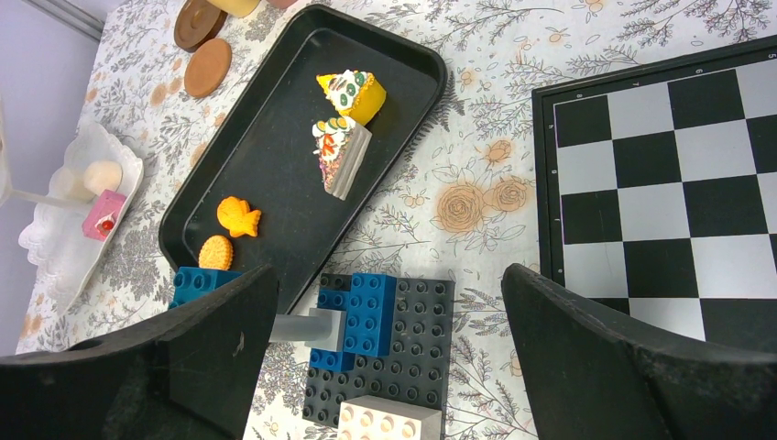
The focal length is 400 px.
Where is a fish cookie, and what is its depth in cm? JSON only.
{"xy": [238, 219], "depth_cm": 42.8}
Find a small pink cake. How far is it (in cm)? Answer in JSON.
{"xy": [98, 225], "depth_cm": 54.0}
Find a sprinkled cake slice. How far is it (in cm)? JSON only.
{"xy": [341, 137], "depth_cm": 36.5}
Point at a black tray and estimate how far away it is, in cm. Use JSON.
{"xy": [257, 165], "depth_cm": 45.9}
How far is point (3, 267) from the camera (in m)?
0.652
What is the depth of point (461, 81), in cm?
36.0
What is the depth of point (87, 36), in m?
0.789
